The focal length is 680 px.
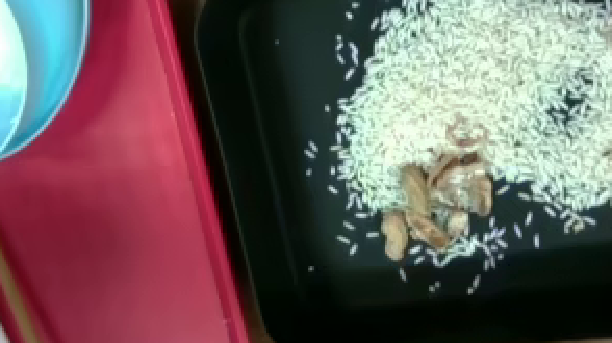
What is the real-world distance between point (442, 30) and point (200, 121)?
12.9 cm

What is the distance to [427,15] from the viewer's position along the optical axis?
31.9 cm

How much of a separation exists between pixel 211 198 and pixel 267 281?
51mm

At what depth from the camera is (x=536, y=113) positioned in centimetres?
32.0

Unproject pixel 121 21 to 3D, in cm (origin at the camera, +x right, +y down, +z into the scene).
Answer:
(-9.8, -7.9, 34.8)

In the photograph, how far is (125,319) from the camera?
1.278ft

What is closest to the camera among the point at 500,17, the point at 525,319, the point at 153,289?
the point at 500,17

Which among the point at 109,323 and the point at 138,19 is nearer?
the point at 138,19

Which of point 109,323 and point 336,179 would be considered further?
point 109,323

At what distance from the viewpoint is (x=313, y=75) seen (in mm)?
336

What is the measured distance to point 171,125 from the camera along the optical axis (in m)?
0.356

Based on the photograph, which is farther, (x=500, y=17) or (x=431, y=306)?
(x=431, y=306)

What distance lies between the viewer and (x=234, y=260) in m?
0.366

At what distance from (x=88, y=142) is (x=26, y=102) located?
5.2cm

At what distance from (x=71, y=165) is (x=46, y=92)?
48 mm

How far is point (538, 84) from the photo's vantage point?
1.040ft

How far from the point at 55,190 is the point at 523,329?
259 mm

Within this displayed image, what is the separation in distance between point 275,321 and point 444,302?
8.6 centimetres

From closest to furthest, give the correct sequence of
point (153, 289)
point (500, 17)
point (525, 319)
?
1. point (500, 17)
2. point (525, 319)
3. point (153, 289)

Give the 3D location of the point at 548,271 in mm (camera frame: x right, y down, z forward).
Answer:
(117, 48, 339)

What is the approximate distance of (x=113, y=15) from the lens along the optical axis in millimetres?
348

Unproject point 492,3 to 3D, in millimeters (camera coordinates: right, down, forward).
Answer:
(85, -77, 313)

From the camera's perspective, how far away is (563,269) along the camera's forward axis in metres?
0.338
